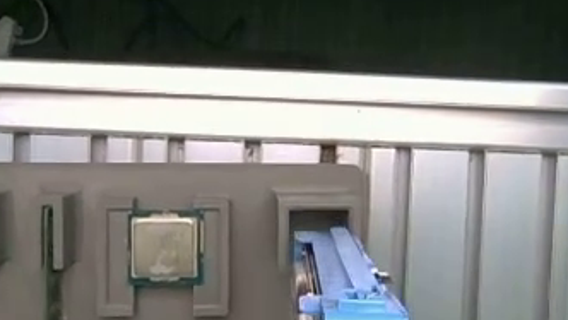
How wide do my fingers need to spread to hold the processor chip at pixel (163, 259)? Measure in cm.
About 3.5 cm.
